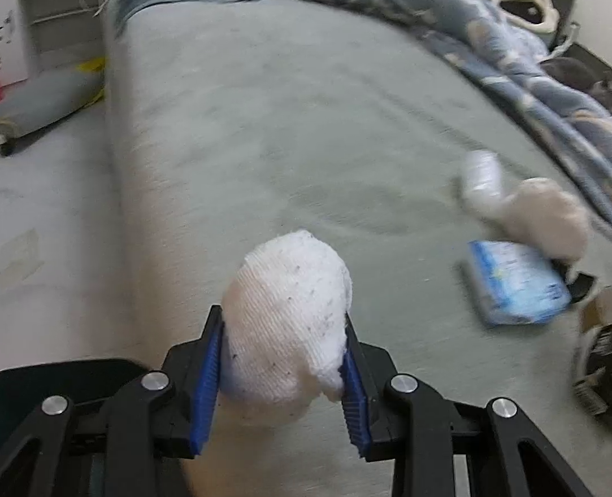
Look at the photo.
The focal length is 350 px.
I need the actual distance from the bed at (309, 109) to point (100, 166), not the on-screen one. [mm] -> 782 millimetres
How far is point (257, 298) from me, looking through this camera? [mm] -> 97 millimetres
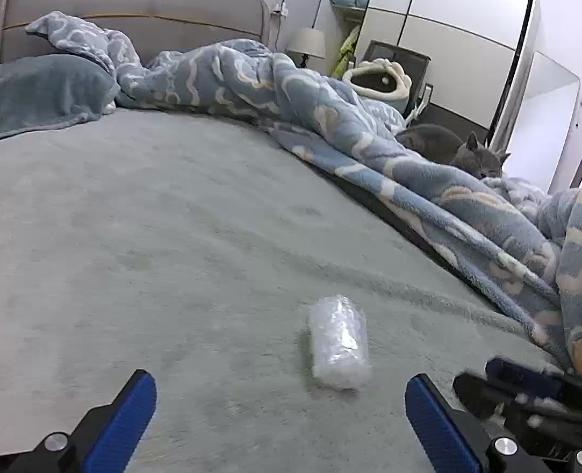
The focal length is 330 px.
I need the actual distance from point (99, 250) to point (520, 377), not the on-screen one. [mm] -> 345 millimetres
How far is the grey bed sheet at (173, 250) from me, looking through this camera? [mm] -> 276 millimetres
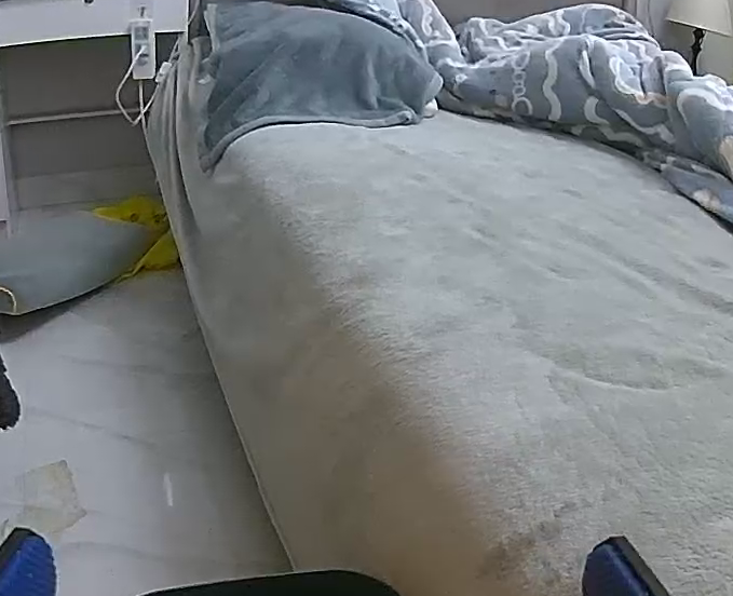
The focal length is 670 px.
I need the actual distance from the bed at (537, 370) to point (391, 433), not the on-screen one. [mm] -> 111 millimetres
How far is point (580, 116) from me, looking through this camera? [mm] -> 1119 millimetres
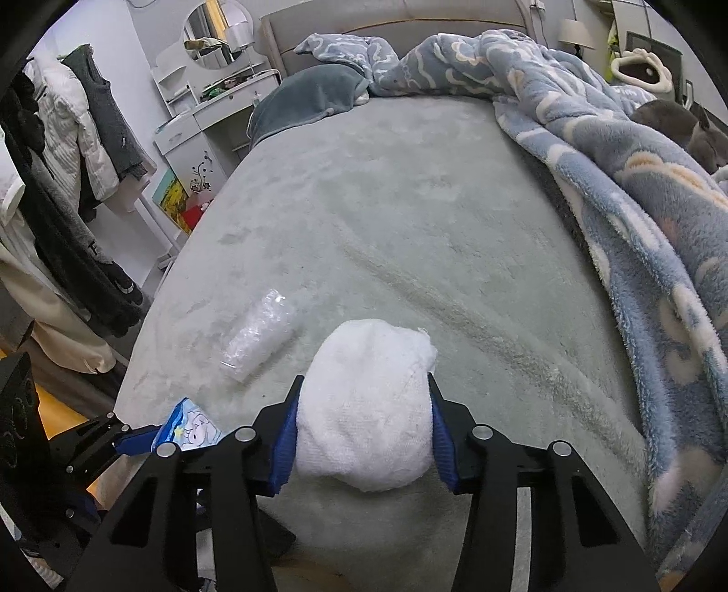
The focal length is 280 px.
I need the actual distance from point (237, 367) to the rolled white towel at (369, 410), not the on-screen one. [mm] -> 103 millimetres
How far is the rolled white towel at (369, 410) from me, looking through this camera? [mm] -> 89 millimetres
